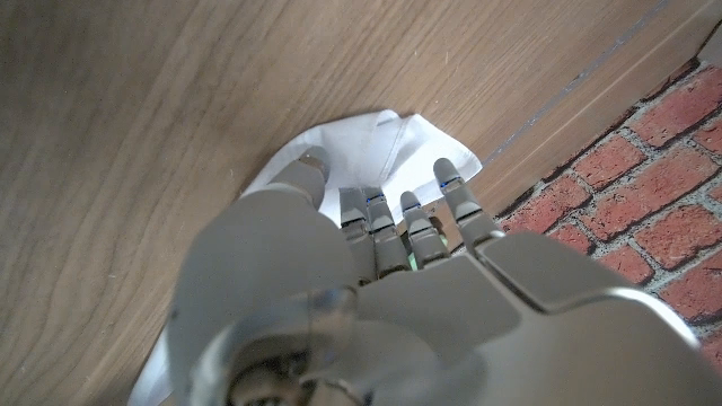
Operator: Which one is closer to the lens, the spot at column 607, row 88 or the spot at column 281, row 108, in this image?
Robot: the spot at column 281, row 108
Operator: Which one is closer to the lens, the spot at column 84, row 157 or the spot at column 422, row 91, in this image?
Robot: the spot at column 84, row 157
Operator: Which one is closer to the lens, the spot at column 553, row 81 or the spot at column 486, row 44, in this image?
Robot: the spot at column 486, row 44
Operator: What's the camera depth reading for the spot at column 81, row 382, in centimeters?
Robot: 17.4 centimeters
